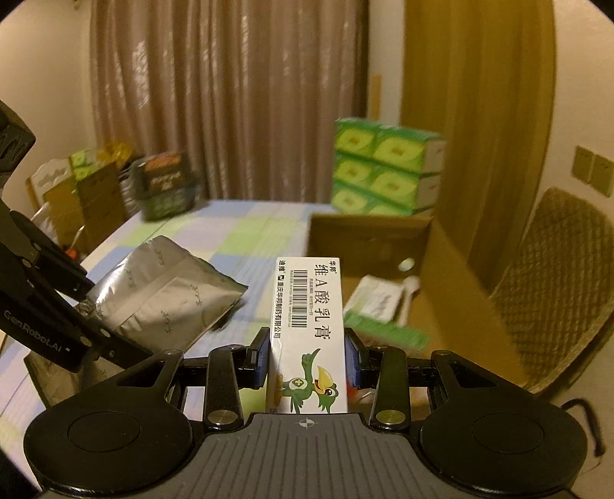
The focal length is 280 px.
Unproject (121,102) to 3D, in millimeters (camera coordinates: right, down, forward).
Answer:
(-1222, -1085, 1383)

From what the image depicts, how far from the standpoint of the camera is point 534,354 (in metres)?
0.561

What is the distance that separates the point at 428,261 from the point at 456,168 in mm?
409

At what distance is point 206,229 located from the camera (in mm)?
693

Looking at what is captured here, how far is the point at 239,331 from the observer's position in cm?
42.5

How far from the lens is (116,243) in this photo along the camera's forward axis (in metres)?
0.639

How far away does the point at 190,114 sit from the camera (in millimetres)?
1365

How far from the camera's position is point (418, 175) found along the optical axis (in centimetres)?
53.4

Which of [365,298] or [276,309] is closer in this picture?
[276,309]

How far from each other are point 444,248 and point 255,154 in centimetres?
140.1

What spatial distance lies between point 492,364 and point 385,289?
0.234 m

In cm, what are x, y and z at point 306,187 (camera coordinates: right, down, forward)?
(0.2, -46.4, 164.8)

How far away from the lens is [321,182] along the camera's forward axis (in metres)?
1.622

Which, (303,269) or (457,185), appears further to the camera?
(457,185)

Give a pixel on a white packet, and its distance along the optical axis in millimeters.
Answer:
(380,296), 448 millimeters

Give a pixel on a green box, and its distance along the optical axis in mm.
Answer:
[388,330], 347 mm

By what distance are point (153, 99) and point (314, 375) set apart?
1.888 m

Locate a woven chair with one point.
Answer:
(557,276)

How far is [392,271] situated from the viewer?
0.515 meters

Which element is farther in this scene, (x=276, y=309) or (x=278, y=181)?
(x=278, y=181)

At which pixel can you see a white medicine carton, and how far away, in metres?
[311, 315], 0.140 metres
